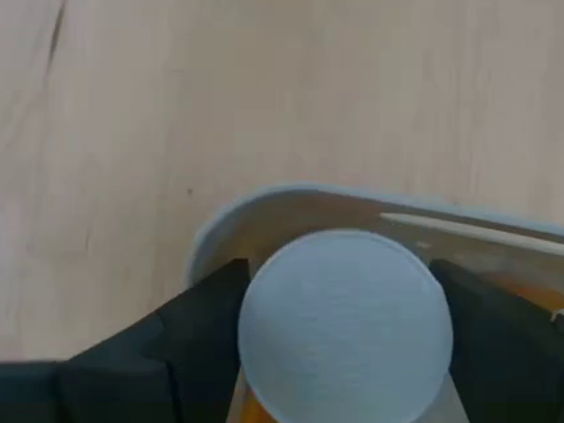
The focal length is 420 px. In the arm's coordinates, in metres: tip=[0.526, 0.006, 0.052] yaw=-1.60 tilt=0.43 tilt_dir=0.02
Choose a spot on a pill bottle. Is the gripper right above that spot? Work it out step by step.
Pill bottle: at (345, 336)
Spot straight below the gripper: (337, 289)
Gap right in the image ≈ 0.000 m
Gap up in the image ≈ -0.007 m
Image right, in the arm's axes = (cos(yaw), sin(yaw)) = (cos(-1.60), sin(-1.60)) = (-0.029, -1.000)
Image up, in the arm's axes = (-sin(yaw), cos(yaw)) = (1.000, -0.029)
Move = gap right × image right + gap up × image up = 0.000 × (-0.029, -1.000) + (-0.007) × (1.000, -0.029) = (-0.007, 0.000) m
Goal = tip + move = (0.526, 0.006) + (-0.007, 0.000) = (0.519, 0.006) m
Length of the move = √((-0.007)² + 0.000²) = 0.007 m
Lined up (within 0.02 m)? 0.007 < 0.02, so yes
